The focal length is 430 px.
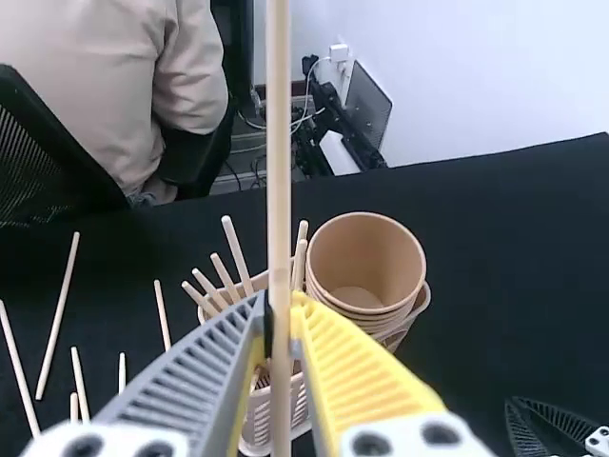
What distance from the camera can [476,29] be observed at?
1.077 m

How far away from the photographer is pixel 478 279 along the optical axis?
1.711 ft

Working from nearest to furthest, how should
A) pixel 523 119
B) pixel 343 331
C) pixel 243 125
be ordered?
pixel 343 331, pixel 523 119, pixel 243 125

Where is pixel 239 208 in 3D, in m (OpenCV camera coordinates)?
(-0.071, -0.019, 0.563)

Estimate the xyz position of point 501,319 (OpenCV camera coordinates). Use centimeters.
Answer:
(23.3, 10.8, 48.7)

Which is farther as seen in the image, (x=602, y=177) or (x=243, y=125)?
(x=243, y=125)

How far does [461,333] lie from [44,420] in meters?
0.414

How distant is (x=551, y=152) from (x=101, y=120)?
68.1cm

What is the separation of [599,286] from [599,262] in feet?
0.138

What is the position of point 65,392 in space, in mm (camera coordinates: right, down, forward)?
(-208, 154, 395)

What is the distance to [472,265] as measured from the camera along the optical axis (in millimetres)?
536

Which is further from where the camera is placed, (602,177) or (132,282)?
(602,177)

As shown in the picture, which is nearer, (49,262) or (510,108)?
(49,262)

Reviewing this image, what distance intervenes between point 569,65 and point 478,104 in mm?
276

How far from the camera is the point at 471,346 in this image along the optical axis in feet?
1.511

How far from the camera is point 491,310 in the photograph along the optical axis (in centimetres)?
49.4

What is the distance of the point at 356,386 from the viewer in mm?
90

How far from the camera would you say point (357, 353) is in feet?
0.326

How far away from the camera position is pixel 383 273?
328 millimetres

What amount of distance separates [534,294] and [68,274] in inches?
20.96

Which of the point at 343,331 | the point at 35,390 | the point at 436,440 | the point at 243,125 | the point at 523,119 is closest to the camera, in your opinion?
the point at 436,440

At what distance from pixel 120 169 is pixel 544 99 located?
86.3 cm

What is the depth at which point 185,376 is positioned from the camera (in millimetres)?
90
